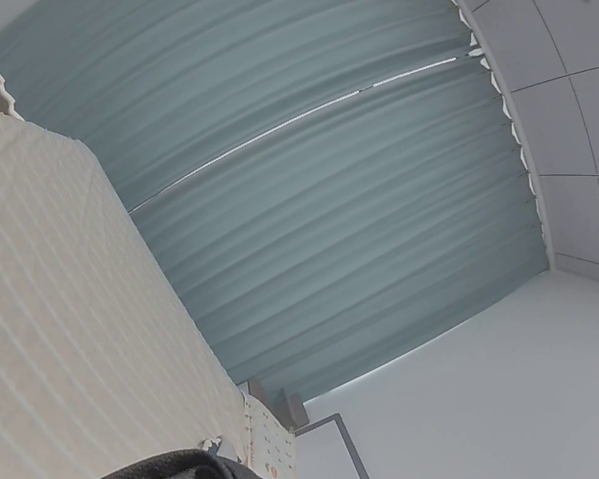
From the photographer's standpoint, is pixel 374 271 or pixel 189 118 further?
pixel 374 271

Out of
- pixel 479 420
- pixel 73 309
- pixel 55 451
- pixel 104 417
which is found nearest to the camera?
pixel 55 451

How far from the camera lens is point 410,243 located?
2.141m

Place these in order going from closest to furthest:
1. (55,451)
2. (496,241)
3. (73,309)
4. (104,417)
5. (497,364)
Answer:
(55,451) → (104,417) → (73,309) → (497,364) → (496,241)

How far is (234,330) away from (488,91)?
2.415 metres

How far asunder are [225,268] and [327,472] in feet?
4.302

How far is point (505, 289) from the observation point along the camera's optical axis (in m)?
2.319

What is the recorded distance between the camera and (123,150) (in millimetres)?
1775

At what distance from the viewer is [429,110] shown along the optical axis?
2.089 meters

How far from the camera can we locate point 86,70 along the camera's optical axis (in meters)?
1.695

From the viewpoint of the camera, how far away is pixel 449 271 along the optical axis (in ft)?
7.253

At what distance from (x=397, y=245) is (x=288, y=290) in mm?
767

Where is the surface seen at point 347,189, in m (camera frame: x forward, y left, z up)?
(2.033, -0.291, 0.310)

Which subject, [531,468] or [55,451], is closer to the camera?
[55,451]

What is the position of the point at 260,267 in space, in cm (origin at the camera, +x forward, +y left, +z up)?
(197.9, 23.8, -16.7)

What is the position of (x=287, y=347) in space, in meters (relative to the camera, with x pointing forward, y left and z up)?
(2.056, 0.073, -0.708)

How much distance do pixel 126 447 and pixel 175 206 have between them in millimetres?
1510

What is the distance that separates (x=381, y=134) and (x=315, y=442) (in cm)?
189.3

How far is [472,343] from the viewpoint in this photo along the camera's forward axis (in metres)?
1.980

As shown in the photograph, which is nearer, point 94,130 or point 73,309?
point 73,309

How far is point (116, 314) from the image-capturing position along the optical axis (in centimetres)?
86.4

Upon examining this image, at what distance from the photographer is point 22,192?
0.702 metres

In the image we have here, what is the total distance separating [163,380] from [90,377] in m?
0.373
